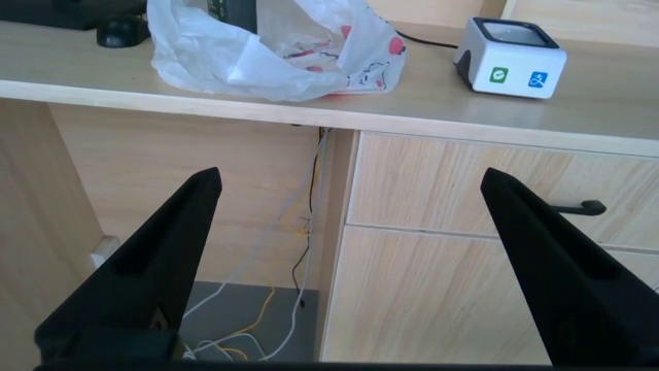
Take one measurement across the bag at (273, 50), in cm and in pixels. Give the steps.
Actual span ≈ 28.3 cm
Edge pixels: (155, 50), (405, 50)
Apparent span = 405 - 155 = 250 px
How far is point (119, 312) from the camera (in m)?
0.068
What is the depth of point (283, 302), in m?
1.129
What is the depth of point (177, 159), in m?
0.892
